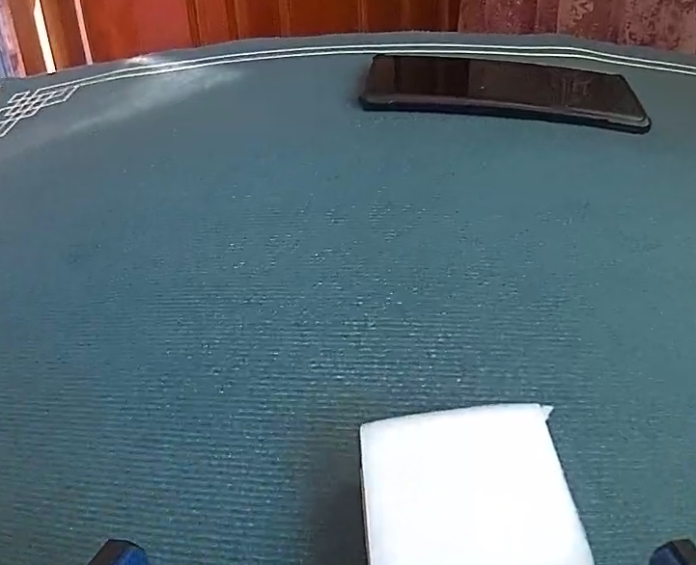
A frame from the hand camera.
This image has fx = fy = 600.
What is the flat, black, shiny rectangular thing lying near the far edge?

A smartphone

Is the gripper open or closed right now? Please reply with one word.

Open

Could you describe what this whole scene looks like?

A dark teal surface with fine ridges and a pale line pattern along its far edge fills most of the view. A white block-like object sits near the front and a black smartphone lies toward the back. Behind the surface are reddish-brown wood panels and some patterned fabric.

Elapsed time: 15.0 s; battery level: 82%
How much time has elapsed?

15.0 s

How far away does pixel (656, 350) sit from the point where this was shot, in centimeters? No need to be exact.

18

What's the camera's distance to the point near (478, 546), in centimeters? No need to be exact.

11

